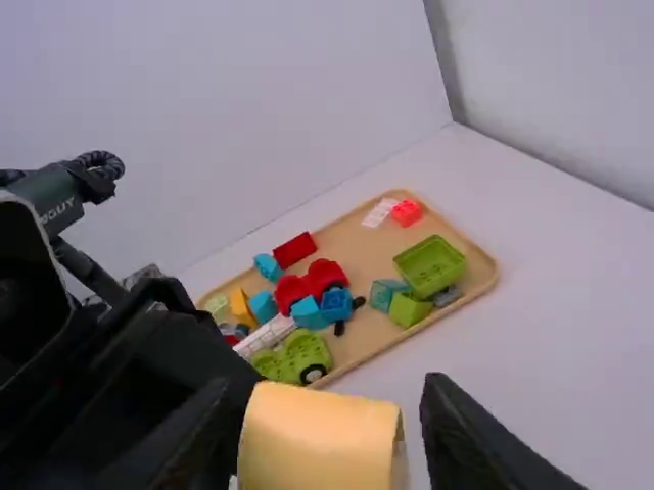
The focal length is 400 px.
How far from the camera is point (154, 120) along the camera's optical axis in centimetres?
62.0

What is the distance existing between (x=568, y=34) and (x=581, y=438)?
1.393 ft

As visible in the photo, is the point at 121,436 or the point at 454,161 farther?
the point at 454,161

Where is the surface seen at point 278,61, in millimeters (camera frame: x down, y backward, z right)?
(-297, -628, -78)

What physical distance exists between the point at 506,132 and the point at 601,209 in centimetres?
25.3

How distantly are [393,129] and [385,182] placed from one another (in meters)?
0.112

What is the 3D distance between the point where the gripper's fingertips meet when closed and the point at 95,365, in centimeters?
6.9

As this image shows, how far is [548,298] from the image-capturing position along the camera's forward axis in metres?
0.400

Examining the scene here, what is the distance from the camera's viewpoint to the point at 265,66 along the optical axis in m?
0.626

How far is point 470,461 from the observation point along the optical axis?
0.222 feet

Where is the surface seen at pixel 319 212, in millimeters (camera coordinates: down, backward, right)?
(-66, -713, -16)

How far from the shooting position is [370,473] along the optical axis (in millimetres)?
72

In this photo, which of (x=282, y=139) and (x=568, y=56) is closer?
(x=568, y=56)

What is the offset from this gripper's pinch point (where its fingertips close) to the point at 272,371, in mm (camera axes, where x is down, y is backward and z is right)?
(99, -347, -62)

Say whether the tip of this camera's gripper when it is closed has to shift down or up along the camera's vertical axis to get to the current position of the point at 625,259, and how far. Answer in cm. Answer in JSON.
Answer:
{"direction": "up", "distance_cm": 2.5}

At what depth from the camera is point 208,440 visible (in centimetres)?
7.8

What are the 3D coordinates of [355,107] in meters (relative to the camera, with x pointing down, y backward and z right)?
(-0.248, -0.697, 0.047)

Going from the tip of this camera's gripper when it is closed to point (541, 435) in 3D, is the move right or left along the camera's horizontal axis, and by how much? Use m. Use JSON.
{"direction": "right", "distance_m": 0.167}

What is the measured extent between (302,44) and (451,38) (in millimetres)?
259

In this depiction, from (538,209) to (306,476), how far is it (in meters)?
0.511

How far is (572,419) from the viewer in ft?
1.025

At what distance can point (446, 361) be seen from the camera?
394 millimetres

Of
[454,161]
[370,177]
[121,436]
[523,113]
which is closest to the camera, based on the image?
[121,436]

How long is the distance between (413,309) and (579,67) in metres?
0.343

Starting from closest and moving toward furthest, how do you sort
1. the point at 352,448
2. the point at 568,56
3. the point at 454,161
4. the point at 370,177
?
the point at 352,448 < the point at 568,56 < the point at 454,161 < the point at 370,177

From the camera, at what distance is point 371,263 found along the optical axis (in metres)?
0.544

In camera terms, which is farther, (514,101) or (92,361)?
(514,101)
